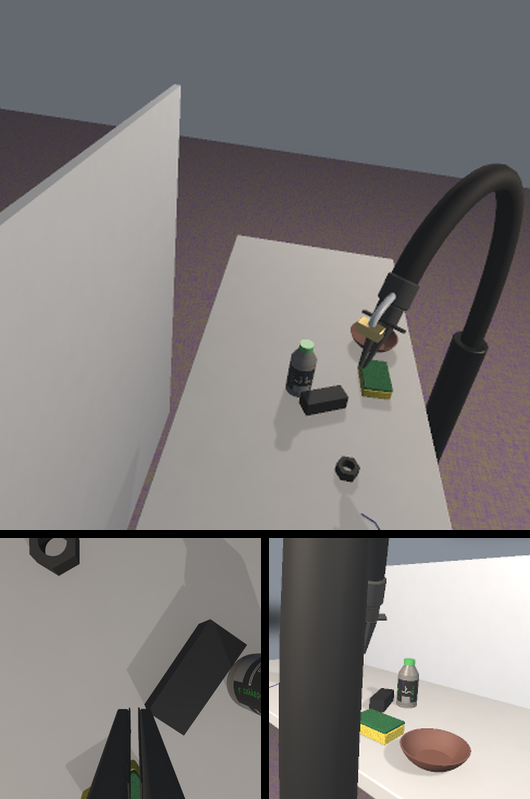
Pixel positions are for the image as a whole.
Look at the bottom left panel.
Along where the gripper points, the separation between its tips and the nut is 15 cm.
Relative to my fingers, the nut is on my left.
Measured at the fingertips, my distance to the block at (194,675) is 12 cm.
